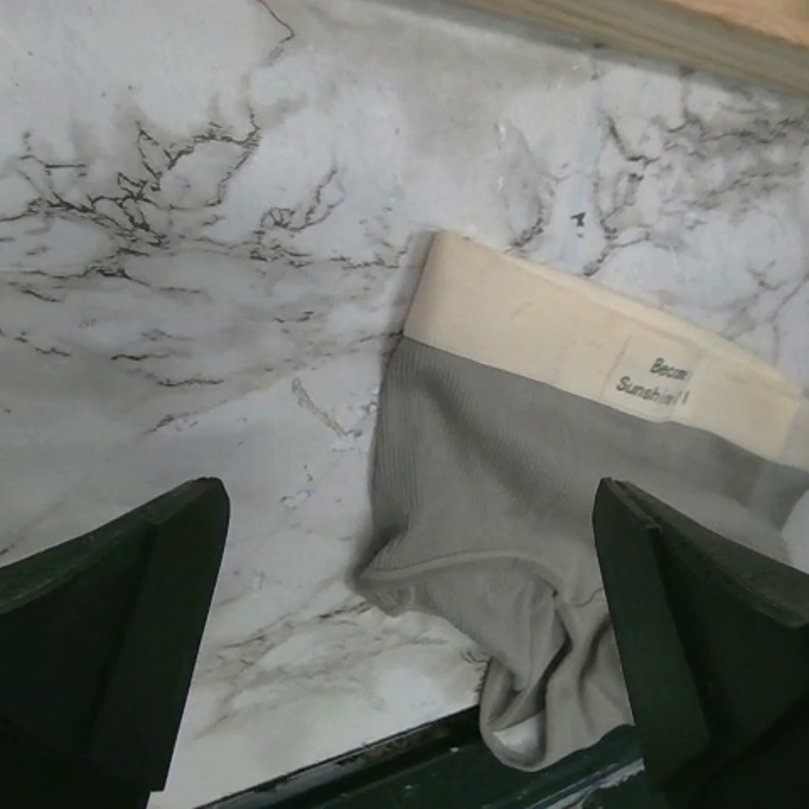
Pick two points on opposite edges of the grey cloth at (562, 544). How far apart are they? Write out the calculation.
True size ≈ 16.5 cm
Endpoints: (497, 754), (606, 406)
Apparent size = sqrt((606 - 497)^2 + (754 - 406)^2) = 365 px
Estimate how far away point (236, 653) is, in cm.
22.1
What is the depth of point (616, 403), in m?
0.27
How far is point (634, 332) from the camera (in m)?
0.26
